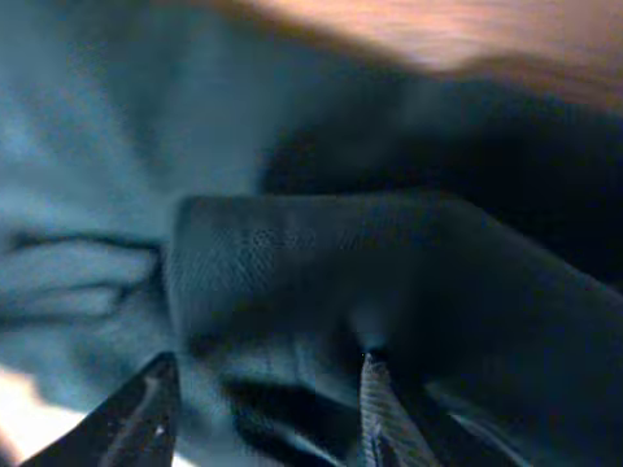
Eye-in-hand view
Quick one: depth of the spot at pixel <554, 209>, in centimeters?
10.8
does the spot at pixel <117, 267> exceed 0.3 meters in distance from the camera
no
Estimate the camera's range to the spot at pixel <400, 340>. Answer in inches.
4.3
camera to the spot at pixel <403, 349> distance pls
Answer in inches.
4.3
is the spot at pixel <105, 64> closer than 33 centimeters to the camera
yes
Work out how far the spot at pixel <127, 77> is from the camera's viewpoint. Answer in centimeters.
14.5
